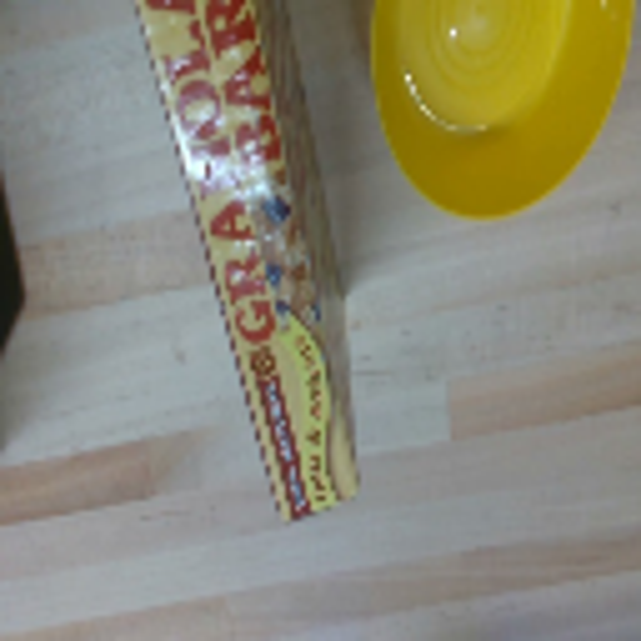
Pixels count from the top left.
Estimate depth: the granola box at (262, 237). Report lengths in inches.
7.3
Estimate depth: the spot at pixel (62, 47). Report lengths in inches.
11.9
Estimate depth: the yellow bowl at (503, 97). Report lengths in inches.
12.4
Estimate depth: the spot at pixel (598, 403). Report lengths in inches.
14.6
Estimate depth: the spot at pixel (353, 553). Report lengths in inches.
16.2
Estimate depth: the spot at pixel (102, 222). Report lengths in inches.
13.1
